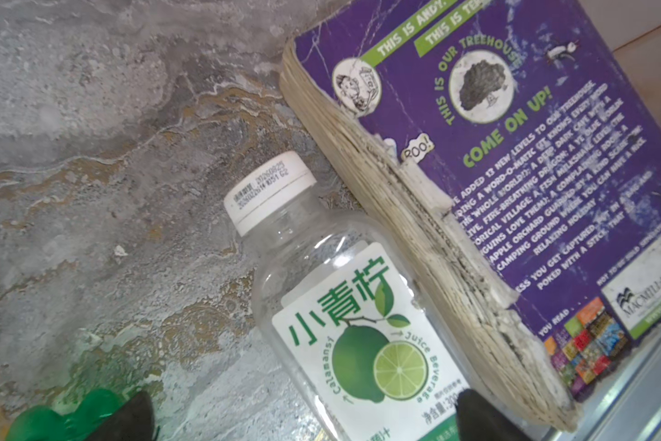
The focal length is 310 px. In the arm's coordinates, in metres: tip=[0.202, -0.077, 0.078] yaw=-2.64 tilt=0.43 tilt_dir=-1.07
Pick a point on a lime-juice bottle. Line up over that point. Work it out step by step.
Lime-juice bottle: pixel (360, 339)
Spot straight below the gripper: (309, 366)
Gap right in the image ≈ 0.021 m
Gap up in the image ≈ 0.010 m
Image right, in the arm's axes = (cos(yaw), sin(yaw)) = (cos(-2.64), sin(-2.64)) = (-0.877, -0.481)
Image up, in the arm's axes = (-sin(yaw), cos(yaw)) = (0.481, -0.877)
Move = gap right × image right + gap up × image up = 0.021 × (-0.877, -0.481) + 0.010 × (0.481, -0.877) = (-0.014, -0.019) m
Target = tip + move = (0.202, -0.077) + (-0.014, -0.019) = (0.188, -0.096) m
Length of the move = √((-0.014)² + (-0.019)²) = 0.024 m
Lined up before moving (within 0.02 m)? 0.024 ≥ 0.02, so no
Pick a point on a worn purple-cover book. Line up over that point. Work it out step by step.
Worn purple-cover book: pixel (467, 61)
Spot straight below the gripper: (309, 366)
Gap right in the image ≈ 0.069 m
Gap up in the image ≈ 0.121 m
Image right, in the arm's axes = (cos(yaw), sin(yaw)) = (cos(-2.64), sin(-2.64)) = (-0.877, -0.481)
Image up, in the arm's axes = (-sin(yaw), cos(yaw)) = (0.481, -0.877)
Move = gap right × image right + gap up × image up = 0.069 × (-0.877, -0.481) + 0.121 × (0.481, -0.877) = (-0.002, -0.139) m
Target = tip + move = (0.202, -0.077) + (-0.002, -0.139) = (0.200, -0.216) m
Length of the move = √((-0.002)² + (-0.139)²) = 0.139 m
Lined up before moving (within 0.02 m)? 0.139 ≥ 0.02, so no
